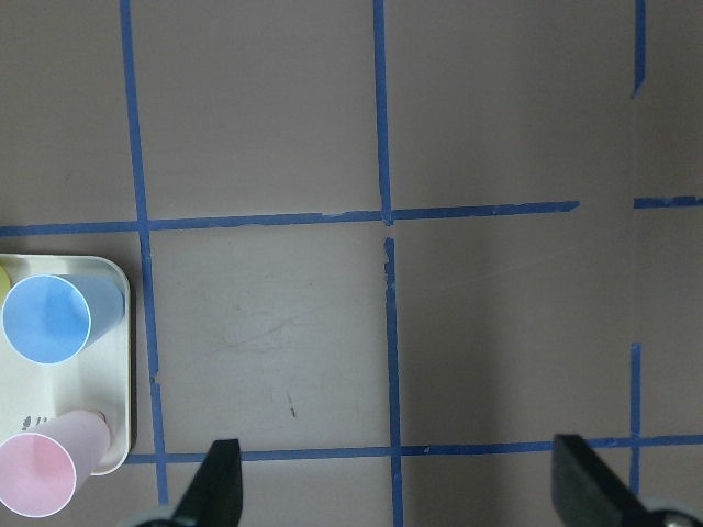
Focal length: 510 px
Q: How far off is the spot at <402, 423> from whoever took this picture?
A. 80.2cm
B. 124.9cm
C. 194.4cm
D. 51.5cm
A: D
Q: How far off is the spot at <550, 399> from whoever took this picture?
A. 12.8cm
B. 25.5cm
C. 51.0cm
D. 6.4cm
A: C
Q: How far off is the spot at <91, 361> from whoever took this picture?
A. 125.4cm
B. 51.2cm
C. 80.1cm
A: B
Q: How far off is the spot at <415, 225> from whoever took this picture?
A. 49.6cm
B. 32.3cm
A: A
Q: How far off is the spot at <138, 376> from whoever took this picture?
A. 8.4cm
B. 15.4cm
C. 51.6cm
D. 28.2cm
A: C
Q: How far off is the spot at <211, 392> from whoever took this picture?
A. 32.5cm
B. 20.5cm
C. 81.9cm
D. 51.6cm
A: D
